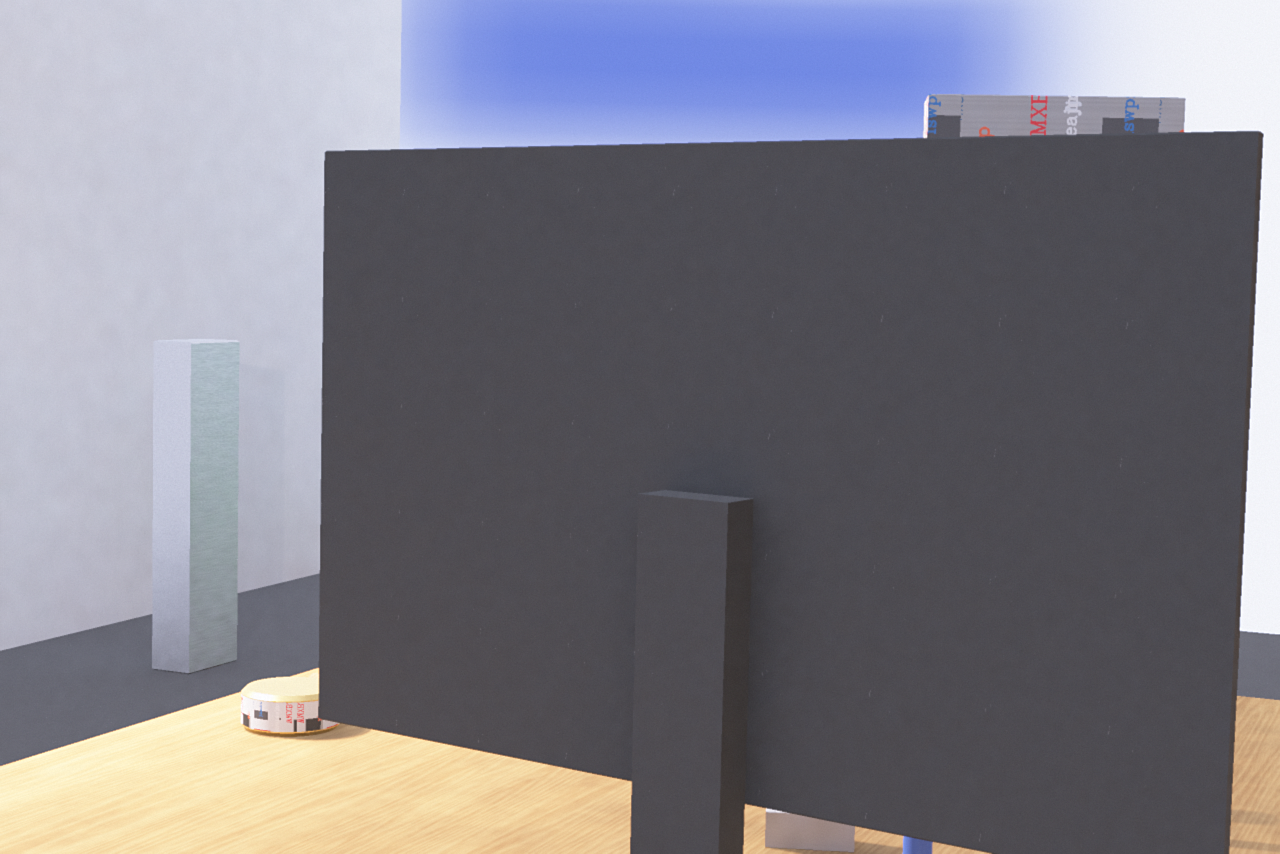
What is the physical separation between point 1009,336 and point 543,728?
0.36 m

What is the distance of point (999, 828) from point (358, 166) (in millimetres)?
530

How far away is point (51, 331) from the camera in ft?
16.74

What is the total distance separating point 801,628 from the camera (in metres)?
1.00

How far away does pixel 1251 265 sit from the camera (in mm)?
861

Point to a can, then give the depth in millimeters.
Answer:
[283,707], 1635 millimeters

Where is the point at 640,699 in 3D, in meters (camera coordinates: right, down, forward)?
(0.000, 0.143, 1.026)

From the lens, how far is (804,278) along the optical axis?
98.8cm

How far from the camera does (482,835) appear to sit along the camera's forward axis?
1368 millimetres

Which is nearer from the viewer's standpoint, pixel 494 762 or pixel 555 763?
pixel 555 763

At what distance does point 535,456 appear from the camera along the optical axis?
1090 millimetres

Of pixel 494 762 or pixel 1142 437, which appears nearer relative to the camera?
pixel 1142 437

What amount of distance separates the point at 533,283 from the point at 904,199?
23.1 cm

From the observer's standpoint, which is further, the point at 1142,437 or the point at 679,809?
the point at 679,809

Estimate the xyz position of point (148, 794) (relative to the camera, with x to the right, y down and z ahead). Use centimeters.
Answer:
(-36.6, 27.3, 145.3)

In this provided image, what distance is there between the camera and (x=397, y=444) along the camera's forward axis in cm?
114.7

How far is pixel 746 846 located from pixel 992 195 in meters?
0.59

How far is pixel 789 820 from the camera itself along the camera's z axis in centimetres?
135.1
